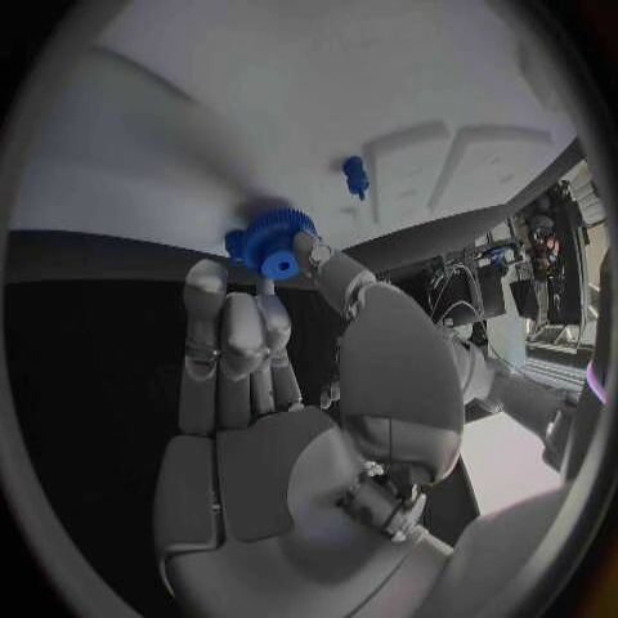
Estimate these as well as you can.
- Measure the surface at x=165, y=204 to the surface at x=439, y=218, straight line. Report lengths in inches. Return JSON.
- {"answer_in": 11.6}
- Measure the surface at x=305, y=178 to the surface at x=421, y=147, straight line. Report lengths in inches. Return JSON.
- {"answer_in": 2.9}
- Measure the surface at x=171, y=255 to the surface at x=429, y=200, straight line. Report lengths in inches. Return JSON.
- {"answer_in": 10.8}
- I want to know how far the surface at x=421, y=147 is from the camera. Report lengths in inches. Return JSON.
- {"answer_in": 2.8}
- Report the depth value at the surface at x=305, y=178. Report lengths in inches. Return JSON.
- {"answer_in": 4.0}
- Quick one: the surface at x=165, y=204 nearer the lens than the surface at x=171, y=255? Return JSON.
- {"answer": true}
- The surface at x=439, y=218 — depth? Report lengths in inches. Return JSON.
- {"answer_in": 7.2}
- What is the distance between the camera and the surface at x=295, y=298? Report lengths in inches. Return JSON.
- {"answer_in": 44.3}
